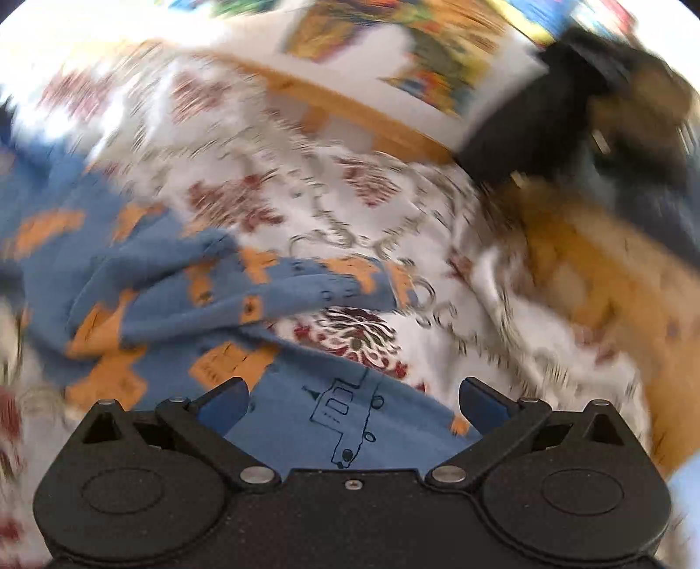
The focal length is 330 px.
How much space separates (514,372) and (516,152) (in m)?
0.43

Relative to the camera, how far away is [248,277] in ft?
0.84

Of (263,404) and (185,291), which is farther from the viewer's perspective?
(185,291)

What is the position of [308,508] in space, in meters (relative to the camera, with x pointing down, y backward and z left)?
(0.036, -0.048, 0.008)

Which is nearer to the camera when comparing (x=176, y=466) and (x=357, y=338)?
(x=176, y=466)

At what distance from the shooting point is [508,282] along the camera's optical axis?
1.394 feet

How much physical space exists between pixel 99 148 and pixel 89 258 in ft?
0.89

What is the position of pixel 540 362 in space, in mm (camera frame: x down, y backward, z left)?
(53, -257, -167)

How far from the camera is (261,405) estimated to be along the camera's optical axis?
0.622ft

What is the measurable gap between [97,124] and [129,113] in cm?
7.8

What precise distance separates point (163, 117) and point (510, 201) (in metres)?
0.74

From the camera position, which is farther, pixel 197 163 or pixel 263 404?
pixel 197 163

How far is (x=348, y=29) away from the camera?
2.108 ft

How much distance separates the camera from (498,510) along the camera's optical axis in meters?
0.04

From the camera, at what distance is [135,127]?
39.2cm

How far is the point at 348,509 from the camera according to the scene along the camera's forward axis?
49 millimetres

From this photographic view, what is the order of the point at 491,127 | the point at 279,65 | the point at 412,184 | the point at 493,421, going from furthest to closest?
the point at 279,65 → the point at 412,184 → the point at 491,127 → the point at 493,421

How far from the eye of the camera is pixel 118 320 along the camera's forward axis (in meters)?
0.18

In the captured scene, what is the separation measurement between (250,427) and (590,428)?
0.17 meters

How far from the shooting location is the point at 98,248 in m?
0.21

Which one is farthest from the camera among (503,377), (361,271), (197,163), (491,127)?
(491,127)

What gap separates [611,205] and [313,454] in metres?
0.57

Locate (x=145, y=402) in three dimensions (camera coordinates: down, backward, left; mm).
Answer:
(55, -149, 115)
